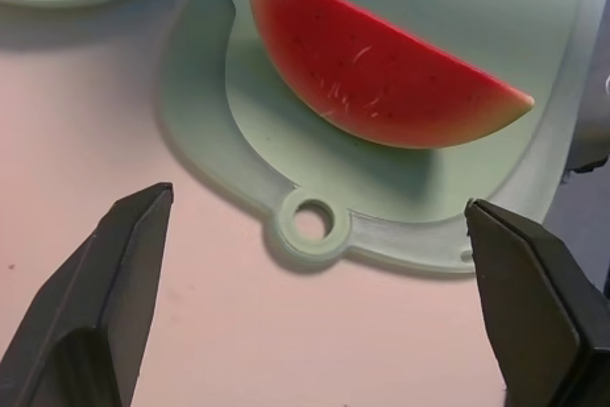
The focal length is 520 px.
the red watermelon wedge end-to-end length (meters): 0.101
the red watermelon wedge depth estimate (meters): 0.199
